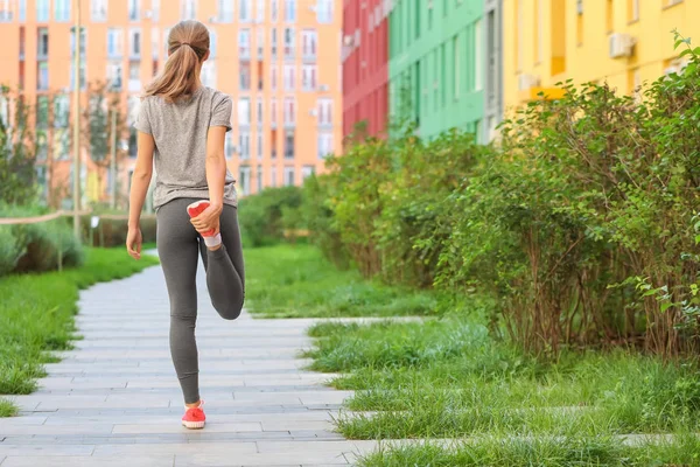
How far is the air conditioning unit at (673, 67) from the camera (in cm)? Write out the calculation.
Endpoints: (664, 67), (687, 63)
Physical size ≈ 31.5 cm
Apparent size = √((687 - 664)² + (67 - 63)²) = 23 px
Focal length ≈ 1450 px
Distance from the camera = focal length × physical size / apparent size = 1450 × 31.5 / 23 = 1985.9 cm
